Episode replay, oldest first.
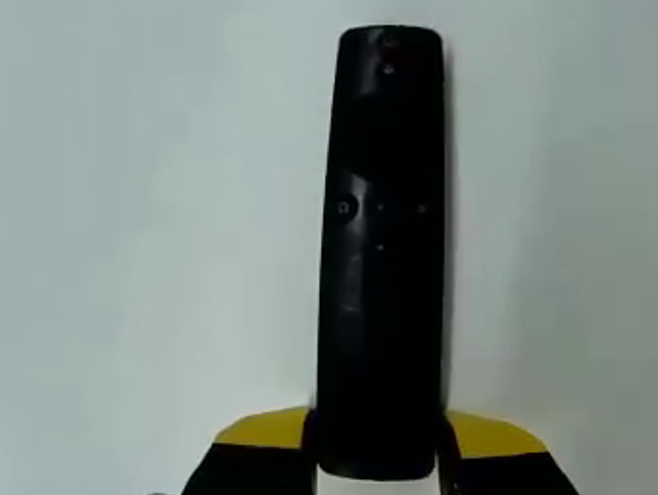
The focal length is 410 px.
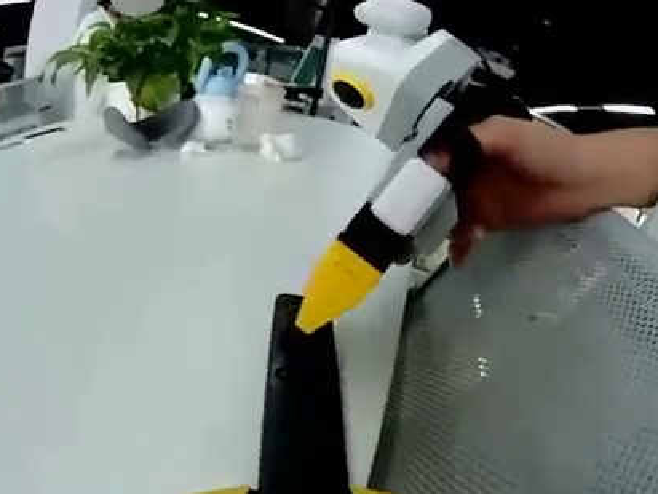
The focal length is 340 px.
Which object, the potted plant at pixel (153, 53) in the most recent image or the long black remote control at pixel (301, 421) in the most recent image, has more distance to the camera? The potted plant
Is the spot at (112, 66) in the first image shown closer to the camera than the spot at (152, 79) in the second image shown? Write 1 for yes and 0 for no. 1
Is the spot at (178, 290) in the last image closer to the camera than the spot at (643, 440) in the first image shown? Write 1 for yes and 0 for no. 0
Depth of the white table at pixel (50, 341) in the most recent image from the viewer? 139 mm
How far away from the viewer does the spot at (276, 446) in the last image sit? 117 mm
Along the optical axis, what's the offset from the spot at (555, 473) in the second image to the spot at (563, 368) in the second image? 33 mm
